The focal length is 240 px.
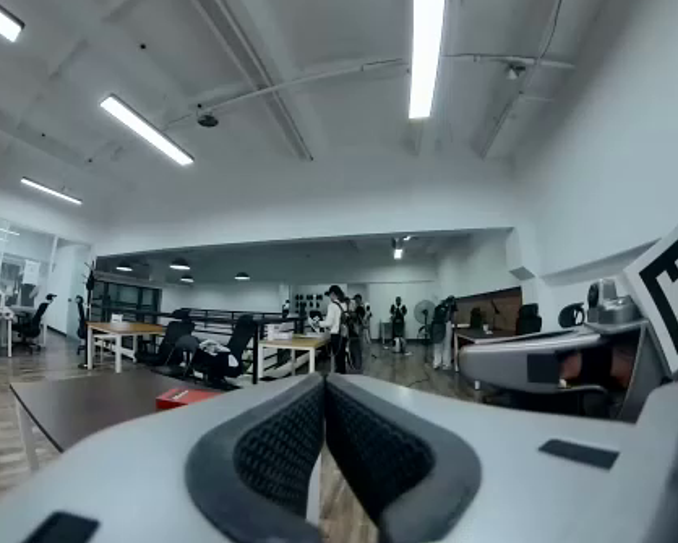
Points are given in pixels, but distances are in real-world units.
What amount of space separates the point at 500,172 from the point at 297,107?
2682 mm

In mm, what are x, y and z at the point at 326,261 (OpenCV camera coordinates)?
(-257, -206, 5171)

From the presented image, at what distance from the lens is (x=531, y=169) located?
2.39 meters

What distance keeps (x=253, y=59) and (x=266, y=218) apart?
6.605 ft

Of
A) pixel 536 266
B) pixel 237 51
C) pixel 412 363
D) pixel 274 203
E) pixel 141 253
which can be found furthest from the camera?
pixel 412 363

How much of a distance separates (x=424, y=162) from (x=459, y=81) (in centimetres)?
116.6

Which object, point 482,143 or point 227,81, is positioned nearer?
point 227,81

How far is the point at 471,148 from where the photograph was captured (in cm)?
290.6

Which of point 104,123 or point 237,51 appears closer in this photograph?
point 237,51

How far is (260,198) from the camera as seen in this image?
333.9 cm

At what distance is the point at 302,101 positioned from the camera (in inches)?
91.17

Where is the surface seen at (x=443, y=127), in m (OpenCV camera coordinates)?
(1.305, -1.739, 2.609)

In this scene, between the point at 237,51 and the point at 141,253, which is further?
the point at 141,253

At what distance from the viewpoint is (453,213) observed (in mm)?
2852

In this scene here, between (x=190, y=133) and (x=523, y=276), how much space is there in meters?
4.75

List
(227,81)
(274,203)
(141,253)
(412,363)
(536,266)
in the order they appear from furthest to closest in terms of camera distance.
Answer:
(412,363) > (141,253) > (274,203) > (536,266) > (227,81)

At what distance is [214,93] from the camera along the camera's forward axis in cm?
215.1

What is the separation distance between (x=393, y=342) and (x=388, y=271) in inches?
62.90

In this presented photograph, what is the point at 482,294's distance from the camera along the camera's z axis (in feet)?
14.27

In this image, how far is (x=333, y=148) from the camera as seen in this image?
3212 mm

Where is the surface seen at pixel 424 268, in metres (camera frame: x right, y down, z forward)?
(1.870, -0.062, 5.268)

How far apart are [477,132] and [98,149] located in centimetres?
559.8

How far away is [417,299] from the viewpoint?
5.24 metres
